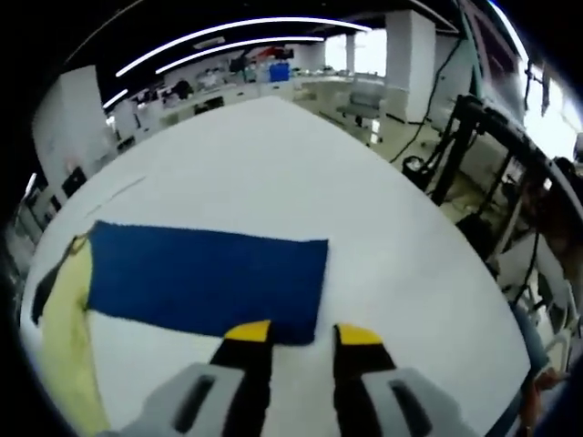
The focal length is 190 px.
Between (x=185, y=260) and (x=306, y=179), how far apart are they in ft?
0.552

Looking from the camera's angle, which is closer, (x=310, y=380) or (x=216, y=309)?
(x=310, y=380)

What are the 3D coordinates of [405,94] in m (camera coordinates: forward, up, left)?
(2.276, 2.500, -1.853)

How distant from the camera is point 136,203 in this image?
252 mm

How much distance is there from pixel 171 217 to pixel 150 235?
3.8 cm

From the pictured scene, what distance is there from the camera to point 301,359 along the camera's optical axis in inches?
4.23

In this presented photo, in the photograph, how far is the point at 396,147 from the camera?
1998 mm

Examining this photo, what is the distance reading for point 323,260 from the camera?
15.3 centimetres

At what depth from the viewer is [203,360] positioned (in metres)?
0.105

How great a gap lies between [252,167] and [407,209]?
0.721 ft

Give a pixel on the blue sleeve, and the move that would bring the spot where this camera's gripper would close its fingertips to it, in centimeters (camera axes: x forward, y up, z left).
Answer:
[205,282], offset (1.7, 1.6, 9.1)

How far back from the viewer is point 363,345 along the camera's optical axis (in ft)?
0.254

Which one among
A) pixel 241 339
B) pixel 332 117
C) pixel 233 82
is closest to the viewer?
pixel 241 339

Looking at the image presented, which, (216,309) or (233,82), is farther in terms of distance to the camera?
(233,82)

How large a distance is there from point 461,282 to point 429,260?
4.1cm

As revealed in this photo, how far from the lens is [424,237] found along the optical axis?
0.536 feet

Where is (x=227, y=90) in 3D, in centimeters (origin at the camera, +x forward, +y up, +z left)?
(155.2, 162.1, 80.5)

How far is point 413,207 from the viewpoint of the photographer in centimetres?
19.2
